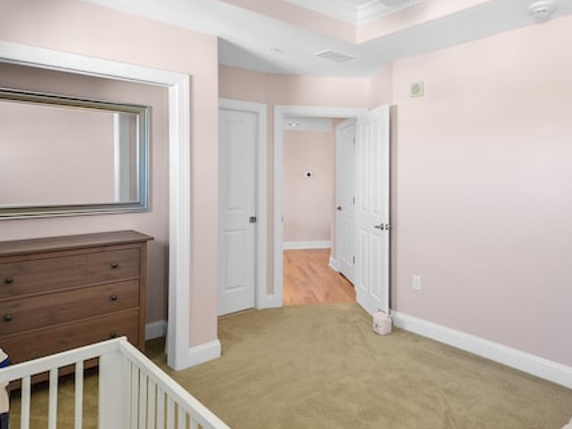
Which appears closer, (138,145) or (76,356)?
(76,356)

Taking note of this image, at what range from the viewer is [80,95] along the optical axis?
3.05 metres

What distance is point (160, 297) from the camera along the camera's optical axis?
11.5 feet

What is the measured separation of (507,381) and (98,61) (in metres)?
3.22

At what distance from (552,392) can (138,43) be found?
3.38 metres

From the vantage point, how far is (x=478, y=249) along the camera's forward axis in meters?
2.79

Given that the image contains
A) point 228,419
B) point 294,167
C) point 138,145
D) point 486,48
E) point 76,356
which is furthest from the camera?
point 294,167

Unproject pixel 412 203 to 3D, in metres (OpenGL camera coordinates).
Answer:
(1.10, 0.10, -3.26)

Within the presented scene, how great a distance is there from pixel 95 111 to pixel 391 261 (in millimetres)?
2709

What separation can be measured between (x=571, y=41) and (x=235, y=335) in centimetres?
325

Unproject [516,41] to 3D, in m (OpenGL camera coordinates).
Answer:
(1.59, 1.19, -2.45)

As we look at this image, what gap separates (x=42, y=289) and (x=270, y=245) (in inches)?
77.8

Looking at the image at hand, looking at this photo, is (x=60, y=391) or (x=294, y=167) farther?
(x=294, y=167)

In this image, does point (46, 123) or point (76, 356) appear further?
point (46, 123)

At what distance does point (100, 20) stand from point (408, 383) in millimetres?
2922

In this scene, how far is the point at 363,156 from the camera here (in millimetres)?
3868

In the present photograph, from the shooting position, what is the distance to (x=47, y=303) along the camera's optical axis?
2577 mm

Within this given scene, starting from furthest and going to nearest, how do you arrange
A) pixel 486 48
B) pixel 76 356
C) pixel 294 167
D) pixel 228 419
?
pixel 294 167 → pixel 486 48 → pixel 228 419 → pixel 76 356

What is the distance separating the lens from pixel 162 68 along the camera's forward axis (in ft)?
8.64

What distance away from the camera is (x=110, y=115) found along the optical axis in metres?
3.20

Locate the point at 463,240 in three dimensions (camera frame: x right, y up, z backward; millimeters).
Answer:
(1383, -201, -2889)

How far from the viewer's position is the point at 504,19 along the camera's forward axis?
7.56 feet

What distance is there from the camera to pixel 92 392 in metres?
2.59
